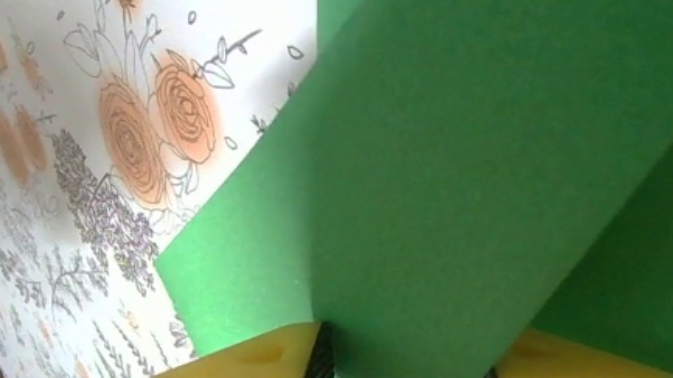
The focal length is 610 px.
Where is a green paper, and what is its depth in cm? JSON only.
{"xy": [538, 42], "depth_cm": 6.5}
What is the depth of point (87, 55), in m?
0.186
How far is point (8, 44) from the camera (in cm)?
24.0
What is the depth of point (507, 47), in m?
0.067
